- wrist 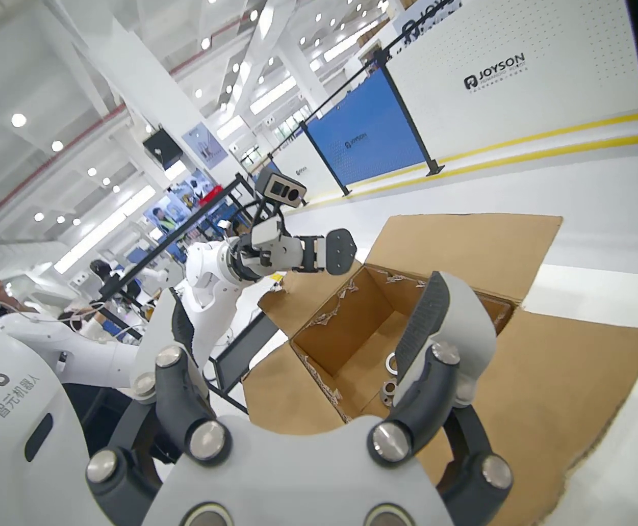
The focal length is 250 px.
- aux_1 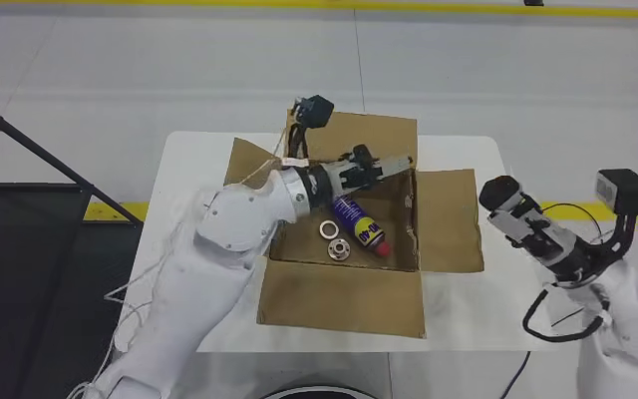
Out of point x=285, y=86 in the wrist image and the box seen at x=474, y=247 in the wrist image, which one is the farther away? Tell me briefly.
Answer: Point x=285, y=86 in the wrist image lies farther out.
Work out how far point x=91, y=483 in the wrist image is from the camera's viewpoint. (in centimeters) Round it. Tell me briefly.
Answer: Point x=91, y=483 in the wrist image sits about 6cm away.
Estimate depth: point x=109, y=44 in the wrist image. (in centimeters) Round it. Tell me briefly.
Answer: Depth: 295cm.
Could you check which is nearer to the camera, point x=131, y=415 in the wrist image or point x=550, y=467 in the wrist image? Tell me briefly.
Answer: point x=131, y=415 in the wrist image
